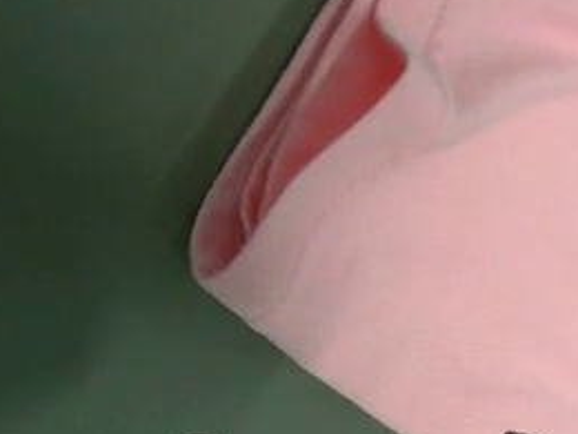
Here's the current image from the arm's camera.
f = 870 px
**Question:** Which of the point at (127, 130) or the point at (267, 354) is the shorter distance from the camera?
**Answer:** The point at (127, 130)

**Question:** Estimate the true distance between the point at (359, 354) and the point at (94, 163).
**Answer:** 8.1 cm

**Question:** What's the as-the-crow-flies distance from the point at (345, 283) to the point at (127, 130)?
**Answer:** 6.3 cm

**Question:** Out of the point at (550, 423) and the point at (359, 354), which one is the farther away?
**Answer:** The point at (550, 423)

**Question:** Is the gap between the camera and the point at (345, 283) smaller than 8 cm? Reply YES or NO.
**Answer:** NO

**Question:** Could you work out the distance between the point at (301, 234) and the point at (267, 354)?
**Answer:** 2.8 cm

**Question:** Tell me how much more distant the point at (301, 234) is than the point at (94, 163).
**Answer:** 2.5 cm

